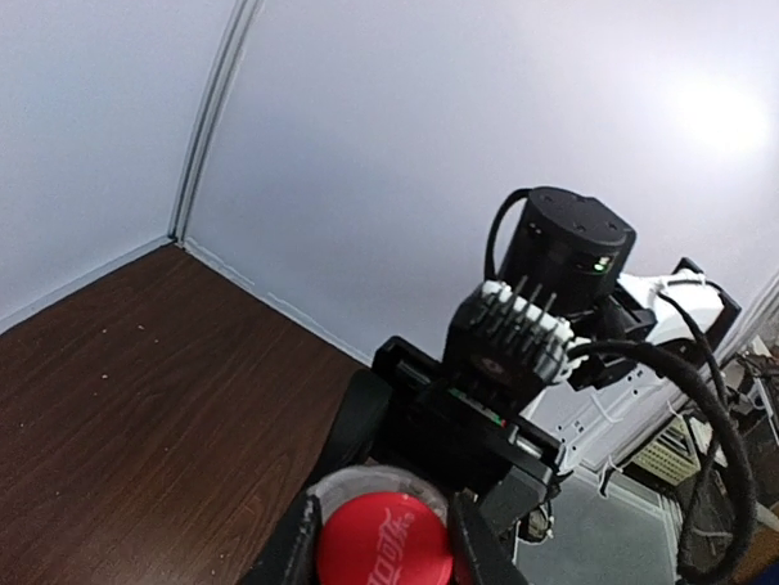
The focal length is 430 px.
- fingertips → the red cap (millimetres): 17
